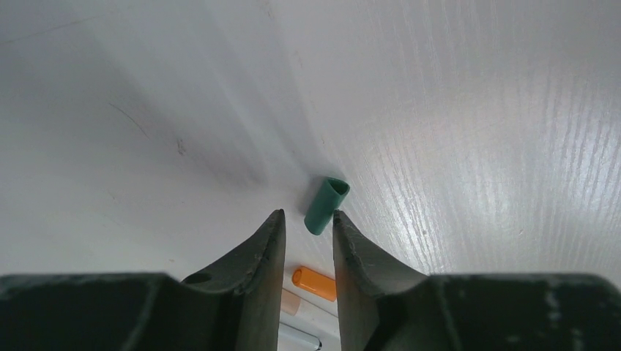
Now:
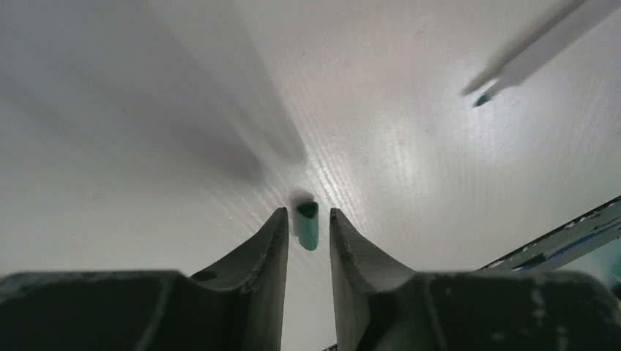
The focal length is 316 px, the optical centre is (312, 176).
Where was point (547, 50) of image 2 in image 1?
out of view
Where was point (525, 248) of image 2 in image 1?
out of view
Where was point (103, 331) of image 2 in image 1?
on the gripper
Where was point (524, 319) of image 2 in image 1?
on the gripper
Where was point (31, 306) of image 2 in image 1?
on the gripper
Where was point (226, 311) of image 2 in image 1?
on the gripper
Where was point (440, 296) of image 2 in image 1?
on the gripper
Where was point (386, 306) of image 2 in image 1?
on the gripper
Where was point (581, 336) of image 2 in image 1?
on the gripper
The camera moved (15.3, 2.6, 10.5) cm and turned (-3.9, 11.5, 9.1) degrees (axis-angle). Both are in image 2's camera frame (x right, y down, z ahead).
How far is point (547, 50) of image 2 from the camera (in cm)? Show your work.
Match in image 1: out of view, so can't triangulate
Depth ≈ 14.8 cm
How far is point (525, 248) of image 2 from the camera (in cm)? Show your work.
Match in image 1: out of view, so can't triangulate
Depth ≈ 32.9 cm
